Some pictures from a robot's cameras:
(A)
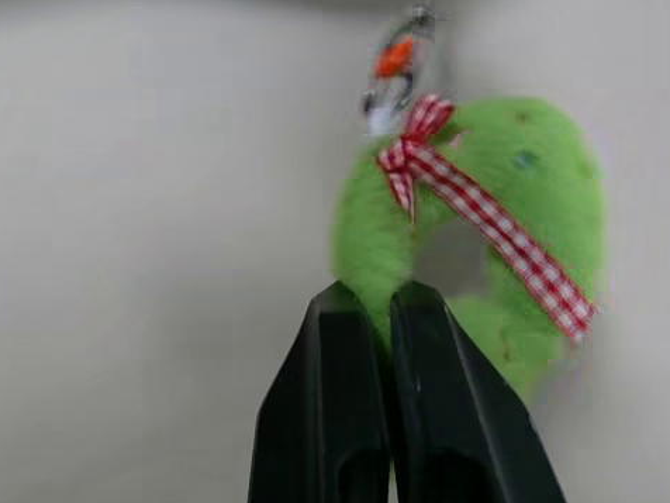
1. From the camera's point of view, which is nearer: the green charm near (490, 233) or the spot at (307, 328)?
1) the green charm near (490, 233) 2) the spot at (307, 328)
2) the spot at (307, 328)
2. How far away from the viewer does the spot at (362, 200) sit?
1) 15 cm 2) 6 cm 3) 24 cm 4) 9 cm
4) 9 cm
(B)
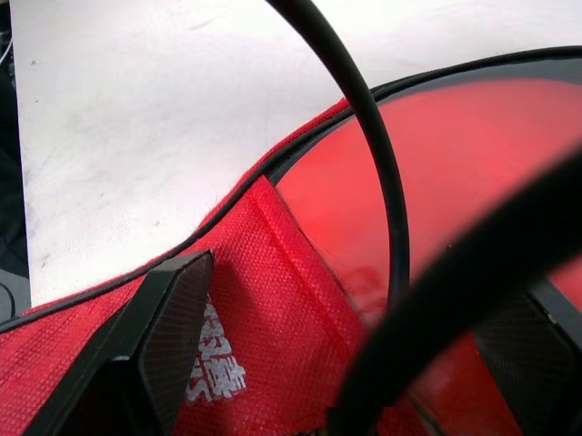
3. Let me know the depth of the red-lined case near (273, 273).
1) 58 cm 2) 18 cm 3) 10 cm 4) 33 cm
3) 10 cm
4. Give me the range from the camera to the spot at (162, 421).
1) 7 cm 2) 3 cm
1) 7 cm
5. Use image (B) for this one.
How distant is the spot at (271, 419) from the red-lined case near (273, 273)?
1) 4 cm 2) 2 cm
1) 4 cm
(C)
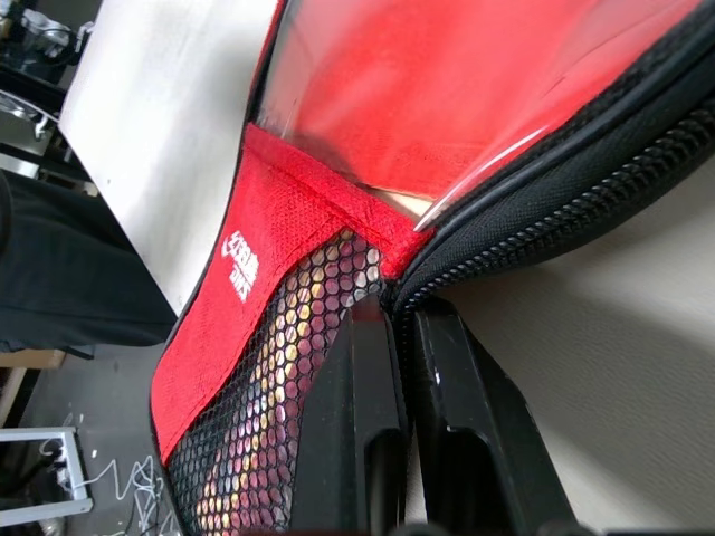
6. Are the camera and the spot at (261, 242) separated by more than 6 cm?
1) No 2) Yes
2) Yes
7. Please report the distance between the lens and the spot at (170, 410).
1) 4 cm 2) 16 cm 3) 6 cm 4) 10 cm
2) 16 cm
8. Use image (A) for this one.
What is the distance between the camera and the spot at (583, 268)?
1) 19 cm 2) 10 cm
2) 10 cm
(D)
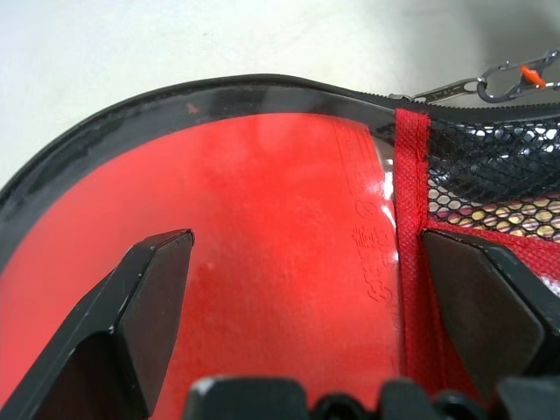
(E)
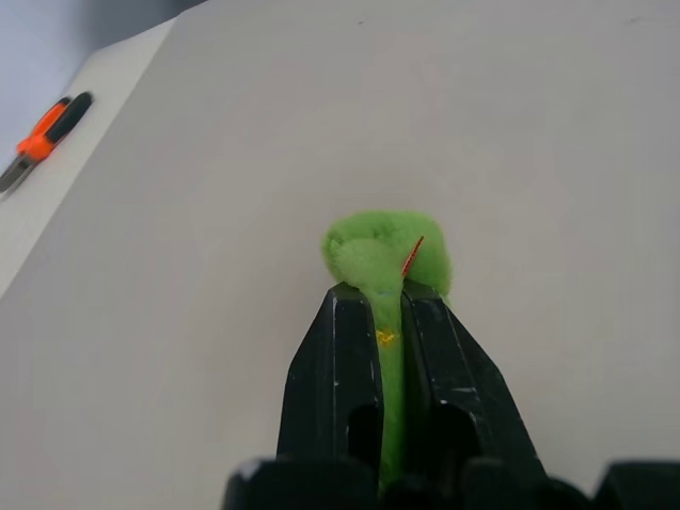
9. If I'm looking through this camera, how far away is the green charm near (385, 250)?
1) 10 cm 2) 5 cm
1) 10 cm
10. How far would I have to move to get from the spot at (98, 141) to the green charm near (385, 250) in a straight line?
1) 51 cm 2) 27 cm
1) 51 cm
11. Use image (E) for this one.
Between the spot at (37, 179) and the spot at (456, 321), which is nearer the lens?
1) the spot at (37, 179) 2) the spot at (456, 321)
2) the spot at (456, 321)
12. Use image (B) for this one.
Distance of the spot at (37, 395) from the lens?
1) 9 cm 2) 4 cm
1) 9 cm
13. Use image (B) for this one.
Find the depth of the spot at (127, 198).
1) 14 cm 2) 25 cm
1) 14 cm
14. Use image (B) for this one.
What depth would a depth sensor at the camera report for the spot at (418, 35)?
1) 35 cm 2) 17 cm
2) 17 cm
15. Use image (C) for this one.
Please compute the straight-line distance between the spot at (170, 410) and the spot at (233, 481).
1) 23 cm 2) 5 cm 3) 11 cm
2) 5 cm
